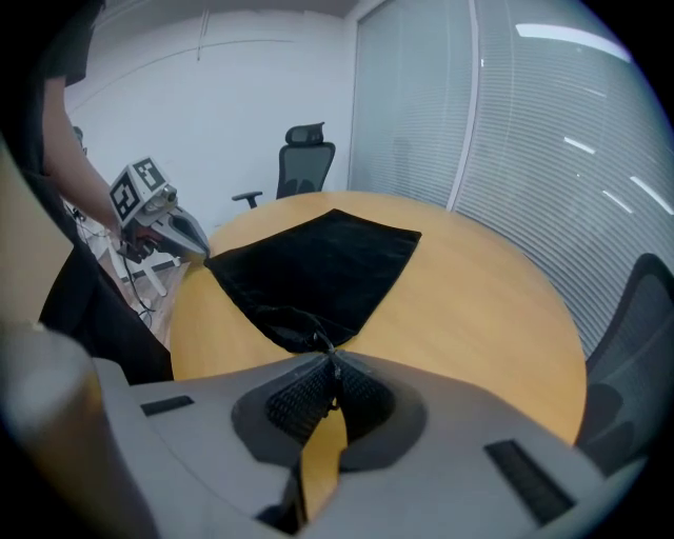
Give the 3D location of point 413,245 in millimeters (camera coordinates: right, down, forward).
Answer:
(154, -53, 306)

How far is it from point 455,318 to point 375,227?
26.3cm

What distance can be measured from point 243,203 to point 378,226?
155.8cm

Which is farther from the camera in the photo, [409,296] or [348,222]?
[348,222]

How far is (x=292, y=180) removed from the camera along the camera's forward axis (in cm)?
112.7

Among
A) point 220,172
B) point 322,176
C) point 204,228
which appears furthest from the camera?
point 204,228

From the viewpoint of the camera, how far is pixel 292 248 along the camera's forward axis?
10.71 inches

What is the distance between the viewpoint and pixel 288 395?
6.2cm

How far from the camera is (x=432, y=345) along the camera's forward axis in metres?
0.142

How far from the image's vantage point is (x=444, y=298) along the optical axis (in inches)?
7.75

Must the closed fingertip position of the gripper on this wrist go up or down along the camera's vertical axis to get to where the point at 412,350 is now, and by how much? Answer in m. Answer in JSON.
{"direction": "down", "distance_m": 0.024}

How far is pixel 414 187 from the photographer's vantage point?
2.818 feet

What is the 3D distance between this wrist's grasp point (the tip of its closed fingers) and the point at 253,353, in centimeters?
7.9

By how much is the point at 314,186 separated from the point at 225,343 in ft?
3.805

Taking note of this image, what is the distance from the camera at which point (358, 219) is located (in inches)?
15.74

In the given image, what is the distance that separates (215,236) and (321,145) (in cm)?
102.4

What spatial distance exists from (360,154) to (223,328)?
155.0 centimetres

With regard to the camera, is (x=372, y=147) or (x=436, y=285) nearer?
(x=436, y=285)

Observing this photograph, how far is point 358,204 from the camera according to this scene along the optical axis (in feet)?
1.777

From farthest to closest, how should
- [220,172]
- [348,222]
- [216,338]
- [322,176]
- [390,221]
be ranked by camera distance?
[220,172] → [322,176] → [390,221] → [348,222] → [216,338]

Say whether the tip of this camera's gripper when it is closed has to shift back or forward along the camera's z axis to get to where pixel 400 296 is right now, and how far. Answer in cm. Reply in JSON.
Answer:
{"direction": "forward", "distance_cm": 9.1}

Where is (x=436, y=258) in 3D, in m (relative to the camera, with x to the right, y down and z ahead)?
(0.192, -0.026, 0.281)

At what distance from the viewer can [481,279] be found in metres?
0.236

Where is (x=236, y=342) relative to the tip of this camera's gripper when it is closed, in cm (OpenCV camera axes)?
(-9.3, 1.7, 2.8)

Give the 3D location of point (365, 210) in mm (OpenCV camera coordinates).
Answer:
(90, -200, 491)

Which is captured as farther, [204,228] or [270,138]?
[204,228]

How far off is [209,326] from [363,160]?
1504mm
